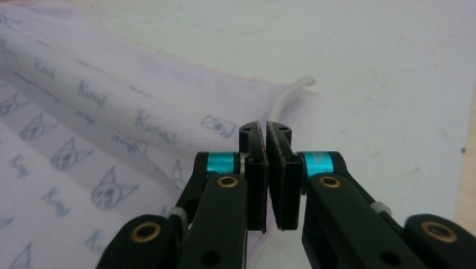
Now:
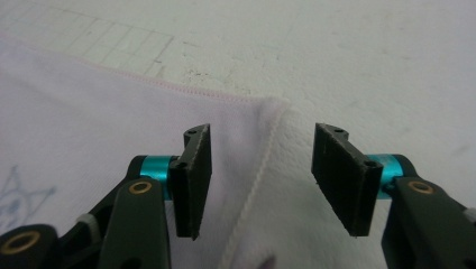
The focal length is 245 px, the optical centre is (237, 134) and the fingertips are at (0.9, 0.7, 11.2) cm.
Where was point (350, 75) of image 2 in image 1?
[343, 112]
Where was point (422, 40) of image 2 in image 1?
[397, 95]
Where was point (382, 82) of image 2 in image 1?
[365, 119]
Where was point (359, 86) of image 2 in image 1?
[348, 120]
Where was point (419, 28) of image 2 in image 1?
[396, 87]
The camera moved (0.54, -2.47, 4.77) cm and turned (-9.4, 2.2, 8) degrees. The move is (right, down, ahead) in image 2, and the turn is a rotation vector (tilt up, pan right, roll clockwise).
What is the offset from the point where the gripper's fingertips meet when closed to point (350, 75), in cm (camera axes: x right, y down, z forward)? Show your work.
Same point in image 1: (343, 112)
Lens distortion: small
Without the rotation = (343, 112) rotated by (9.4, -2.2, -8) degrees = (328, 57)
Shift in x = 328 − 350 = -22 px
Pixels from centre = 328 − 237 = 91 px
Depth = (focal length × move right − pixels from centre × move ahead) ÷ shift = (245 × 0.54 − 91 × 4.77) ÷ (-22) = (132.3 − 434.07) ÷ (-22) = -301.77 ÷ (-22) = 13.7 cm
Right of the camera = (x − centre x) × depth ÷ focal length = (350 − 237) × 13.7 ÷ 245 = 6.3 cm
Down from the camera = (y − centre y) × depth ÷ focal length = (75 − 134) × 13.7 ÷ 245 = -3.3 cm
From the fingertips = (right, down, depth) − fingertips = (6.3, -3.3, 13.7) − (0.9, 0.7, 11.2) = (5.4, -4.0, 2.5) cm
Between the fingers? no
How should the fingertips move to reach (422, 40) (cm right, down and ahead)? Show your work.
Same point in image 1: (397, 95)
Lens distortion: small
Without the rotation = (397, 95) rotated by (9.4, -2.2, -8) degrees = (381, 32)
Shift in x = 381 − 422 = -41 px
Pixels from centre = 381 − 237 = 144 px
Depth = (focal length × move right − pixels from centre × move ahead) ÷ shift = (245 × 0.54 − 144 × 4.77) ÷ (-41) = (132.3 − 686.88) ÷ (-41) = -554.58 ÷ (-41) = 13.5 cm
Right of the camera = (x − centre x) × depth ÷ focal length = (422 − 237) × 13.5 ÷ 245 = 10.2 cm
Down from the camera = (y − centre y) × depth ÷ focal length = (40 − 134) × 13.5 ÷ 245 = -5.2 cm
From the fingertips = (right, down, depth) − fingertips = (10.2, -5.2, 13.5) − (0.9, 0.7, 11.2) = (9.3, -5.9, 2.3) cm
Between the fingers? no
